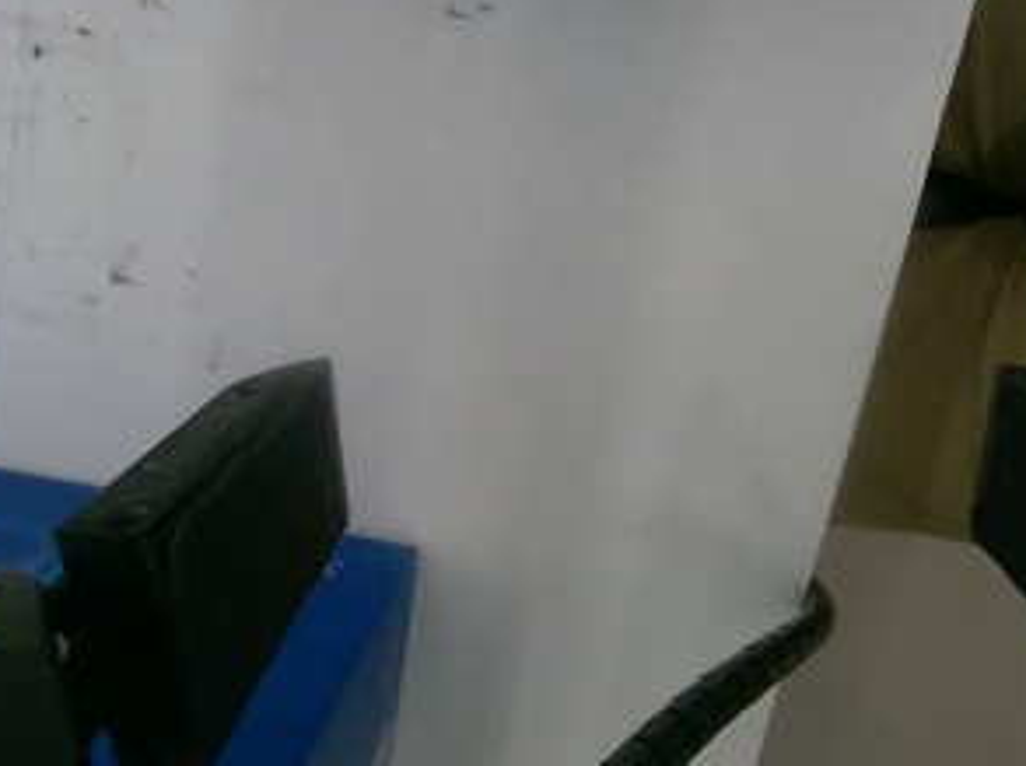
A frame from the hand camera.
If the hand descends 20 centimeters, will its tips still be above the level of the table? No
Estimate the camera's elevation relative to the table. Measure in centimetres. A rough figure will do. It's 26 centimeters up.
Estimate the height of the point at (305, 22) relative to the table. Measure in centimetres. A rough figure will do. Its height is 0 centimeters.
